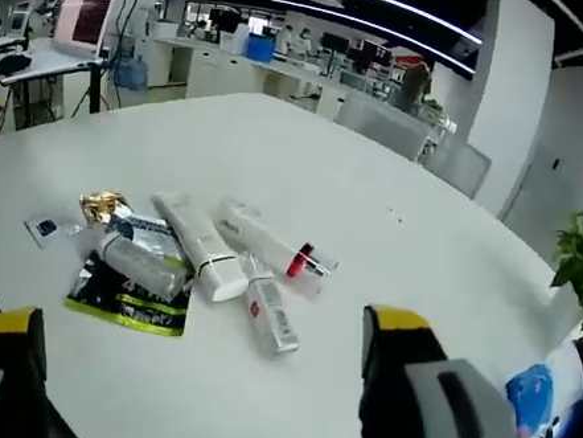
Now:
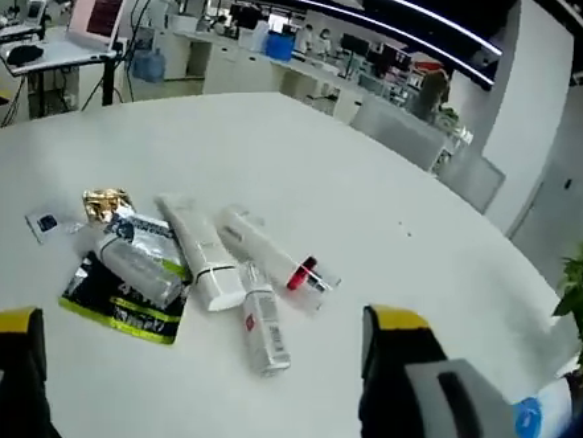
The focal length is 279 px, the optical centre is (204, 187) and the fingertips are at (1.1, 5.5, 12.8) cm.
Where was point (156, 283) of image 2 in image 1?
[160, 278]
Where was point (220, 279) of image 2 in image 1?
[220, 270]
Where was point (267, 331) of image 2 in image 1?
[273, 315]
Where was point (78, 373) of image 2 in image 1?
[87, 371]
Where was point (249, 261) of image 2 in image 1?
[247, 251]
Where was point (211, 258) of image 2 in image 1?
[211, 250]
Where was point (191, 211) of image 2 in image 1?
[187, 207]
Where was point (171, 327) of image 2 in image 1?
[178, 319]
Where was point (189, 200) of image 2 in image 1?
[185, 197]
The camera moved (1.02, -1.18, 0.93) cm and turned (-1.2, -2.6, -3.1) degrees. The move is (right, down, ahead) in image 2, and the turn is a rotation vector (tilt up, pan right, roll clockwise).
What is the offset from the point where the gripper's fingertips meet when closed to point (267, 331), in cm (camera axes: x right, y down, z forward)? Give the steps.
In image 1: (273, 315)
Lens distortion: too large to triangulate
Depth by eye ≈ 21.7 cm
Right of the camera ≈ 5.6 cm
Down from the camera ≈ 12.6 cm
Offset = (right, down, depth) - fingertips = (5.6, 12.6, 21.7) - (1.1, 5.5, 12.8) = (4.5, 7.1, 8.9) cm
Would the fingertips close on that exact spot? no
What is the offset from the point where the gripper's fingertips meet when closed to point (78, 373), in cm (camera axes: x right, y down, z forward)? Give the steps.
In image 1: (87, 371)
Lens distortion: too large to triangulate
Depth by eye ≈ 17.5 cm
Right of the camera ≈ -10.3 cm
Down from the camera ≈ 15.3 cm
Offset = (right, down, depth) - fingertips = (-10.3, 15.3, 17.5) - (1.1, 5.5, 12.8) = (-11.4, 9.8, 4.7) cm
Would the fingertips close on that exact spot? no
